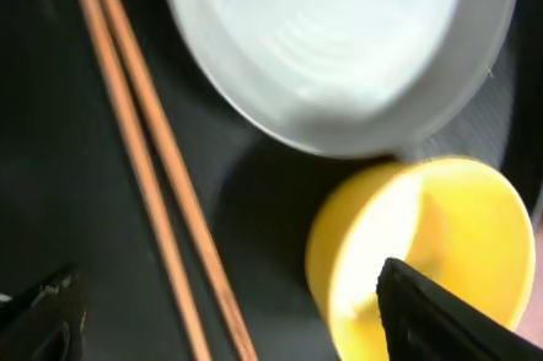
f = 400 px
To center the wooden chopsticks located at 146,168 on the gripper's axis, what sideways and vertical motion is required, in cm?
Move 4.1 centimeters to the left and 2.0 centimeters down.
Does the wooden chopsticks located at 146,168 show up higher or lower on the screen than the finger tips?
In the frame, the wooden chopsticks located at 146,168 appears higher than the finger tips.
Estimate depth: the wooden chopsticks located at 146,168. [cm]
Around 18.3 centimeters.
